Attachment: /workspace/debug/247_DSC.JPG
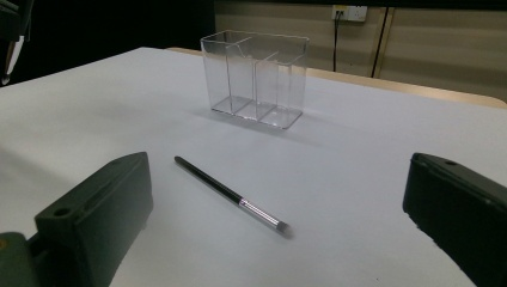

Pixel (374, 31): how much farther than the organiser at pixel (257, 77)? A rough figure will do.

40 inches

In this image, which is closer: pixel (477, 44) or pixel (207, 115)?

Pixel (207, 115)

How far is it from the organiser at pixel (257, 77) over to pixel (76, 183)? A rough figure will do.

9 inches

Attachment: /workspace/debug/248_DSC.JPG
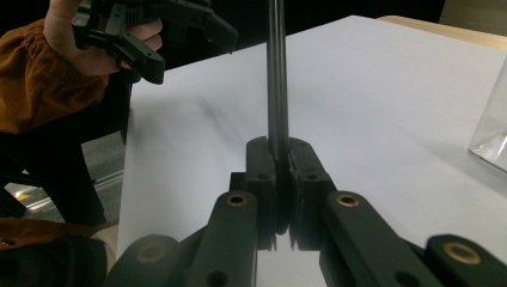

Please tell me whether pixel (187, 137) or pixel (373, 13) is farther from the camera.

Pixel (373, 13)

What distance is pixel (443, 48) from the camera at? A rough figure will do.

15 inches

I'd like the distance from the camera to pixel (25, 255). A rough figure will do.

11 inches

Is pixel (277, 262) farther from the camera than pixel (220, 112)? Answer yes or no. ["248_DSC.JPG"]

No

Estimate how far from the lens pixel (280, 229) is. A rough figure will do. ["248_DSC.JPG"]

4 inches

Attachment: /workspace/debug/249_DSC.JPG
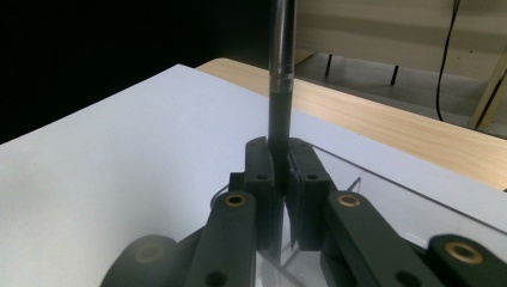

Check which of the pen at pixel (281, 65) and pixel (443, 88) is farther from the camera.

Pixel (443, 88)

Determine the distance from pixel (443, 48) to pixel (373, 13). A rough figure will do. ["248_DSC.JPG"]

30 inches

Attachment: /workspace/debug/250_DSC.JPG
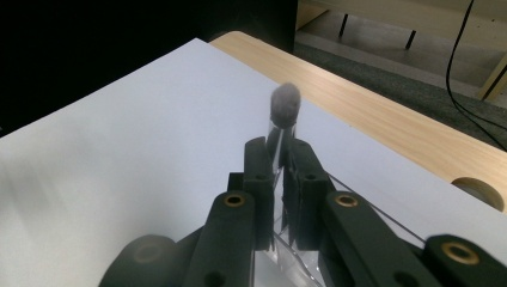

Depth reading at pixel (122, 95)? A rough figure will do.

18 inches

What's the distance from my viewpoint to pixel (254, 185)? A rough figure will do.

3 inches

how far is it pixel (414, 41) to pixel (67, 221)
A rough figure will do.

74 inches

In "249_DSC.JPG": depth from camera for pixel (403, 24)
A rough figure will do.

44 inches

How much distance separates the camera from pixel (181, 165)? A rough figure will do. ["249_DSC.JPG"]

11 inches

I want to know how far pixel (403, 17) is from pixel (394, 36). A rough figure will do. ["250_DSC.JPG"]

19 inches

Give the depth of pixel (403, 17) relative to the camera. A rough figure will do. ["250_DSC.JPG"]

47 inches

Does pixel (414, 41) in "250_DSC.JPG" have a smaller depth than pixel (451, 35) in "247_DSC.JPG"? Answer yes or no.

No

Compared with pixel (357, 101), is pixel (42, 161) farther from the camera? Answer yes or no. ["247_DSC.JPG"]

No

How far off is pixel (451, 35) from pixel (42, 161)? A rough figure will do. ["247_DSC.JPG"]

59 inches

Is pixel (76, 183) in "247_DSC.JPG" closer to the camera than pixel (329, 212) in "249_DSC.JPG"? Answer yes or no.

No

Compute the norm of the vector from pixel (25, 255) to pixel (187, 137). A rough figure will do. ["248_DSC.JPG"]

8 inches

